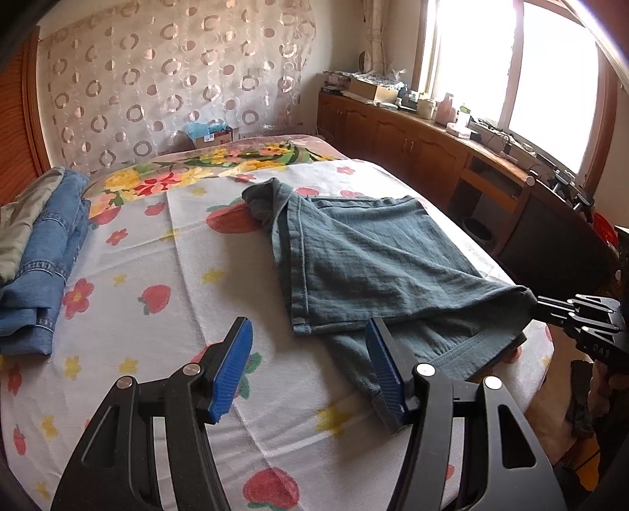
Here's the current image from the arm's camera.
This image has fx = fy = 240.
(1) Say how far the surface at (493, 305) is from the surface at (129, 169).
Solution: 1.404 m
(2) Judging from the image, how far is the surface at (242, 350) from the surface at (447, 222)?
Solution: 0.331 m
(3) The surface at (187, 83) is how far from the camera?
Solution: 1.236 m
(4) Give the depth of the surface at (129, 169) relative to the camera.
Solution: 0.909 m
(5) The surface at (493, 305) is how far from the camera?
Solution: 0.196 m
(6) Please tell me the depth of the surface at (242, 350) as seen from the camera.
Solution: 0.102 m
